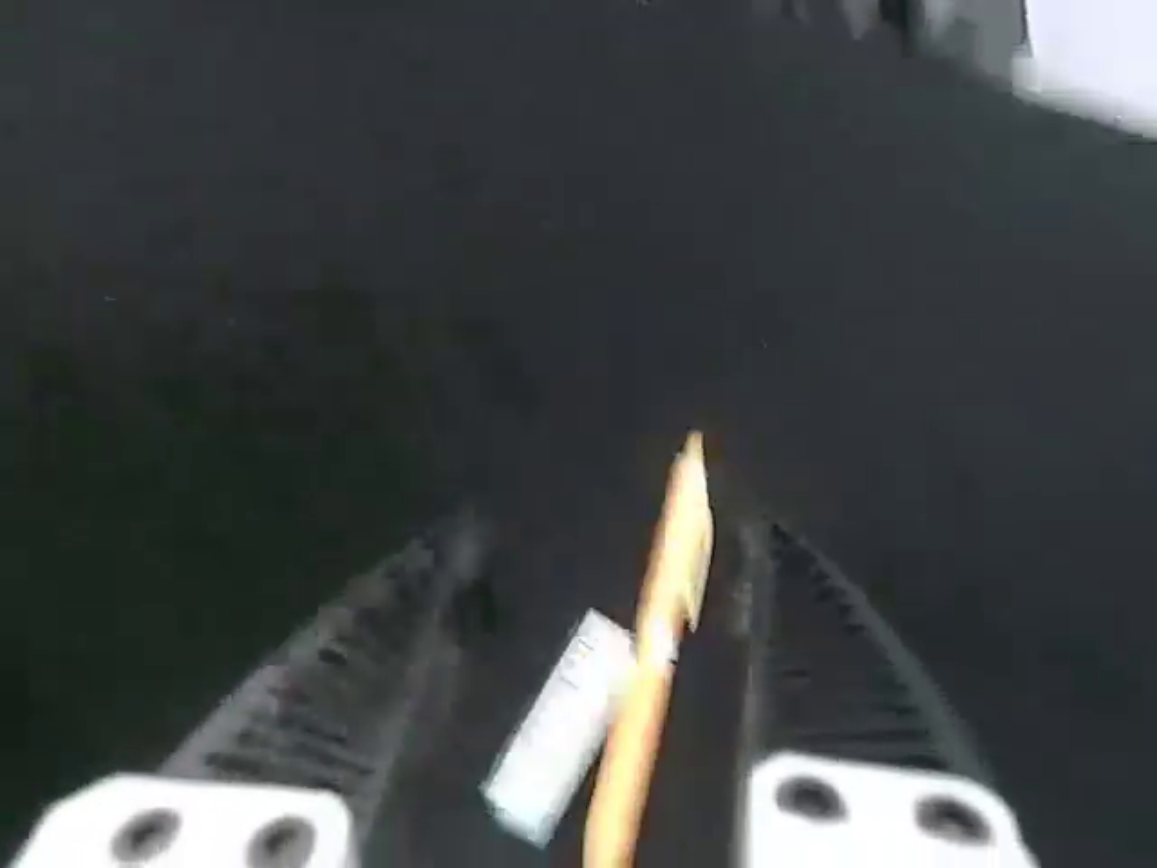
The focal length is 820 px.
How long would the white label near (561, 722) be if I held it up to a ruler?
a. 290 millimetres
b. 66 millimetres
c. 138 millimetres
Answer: b
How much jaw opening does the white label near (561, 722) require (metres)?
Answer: 0.024 metres
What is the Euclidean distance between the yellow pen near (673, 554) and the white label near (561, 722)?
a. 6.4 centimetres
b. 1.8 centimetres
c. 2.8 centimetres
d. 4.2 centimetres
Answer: a
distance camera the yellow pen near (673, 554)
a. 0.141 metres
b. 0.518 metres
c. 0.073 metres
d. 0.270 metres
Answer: d
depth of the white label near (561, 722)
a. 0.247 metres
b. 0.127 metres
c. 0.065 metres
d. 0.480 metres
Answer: a
